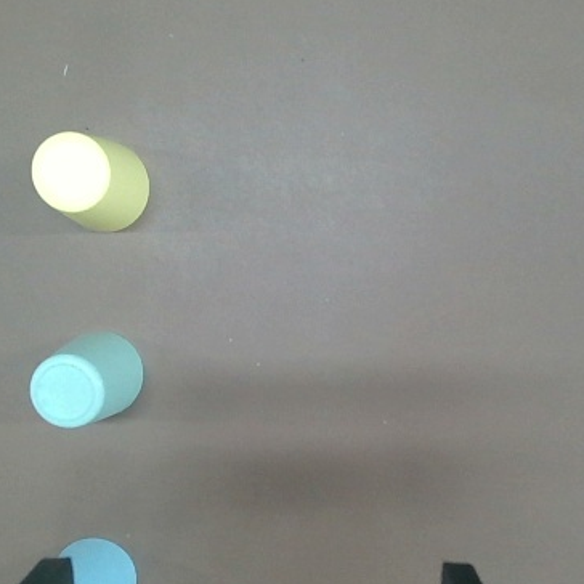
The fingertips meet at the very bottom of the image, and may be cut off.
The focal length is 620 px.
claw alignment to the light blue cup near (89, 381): 14.8 centimetres left / 0.2 centimetres up
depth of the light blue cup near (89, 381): 46.2 centimetres
